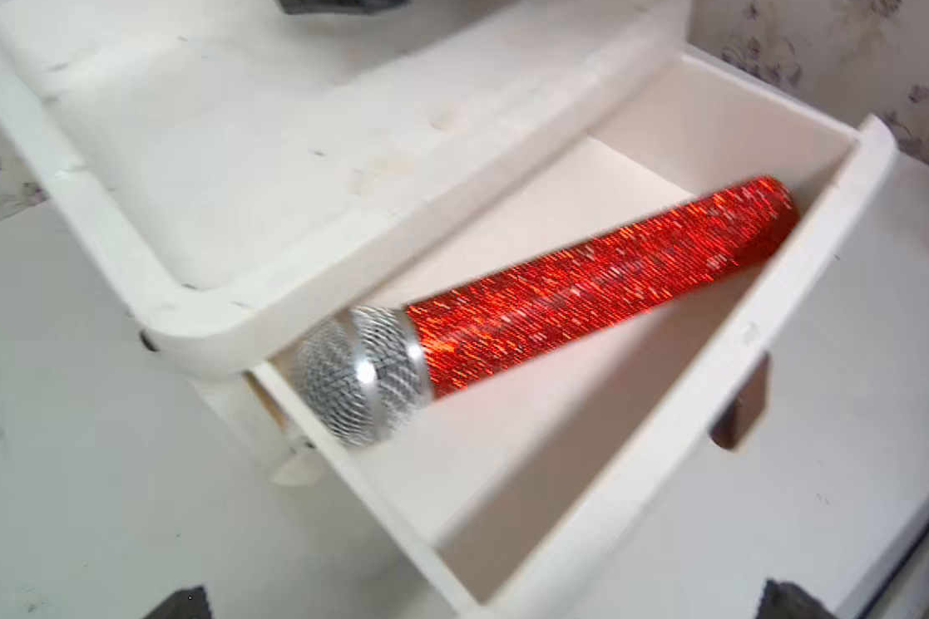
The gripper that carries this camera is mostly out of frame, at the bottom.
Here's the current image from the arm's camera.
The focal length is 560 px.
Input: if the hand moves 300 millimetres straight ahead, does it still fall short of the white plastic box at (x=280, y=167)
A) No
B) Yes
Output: A
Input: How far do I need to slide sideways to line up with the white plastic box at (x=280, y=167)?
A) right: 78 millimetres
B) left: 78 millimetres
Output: B
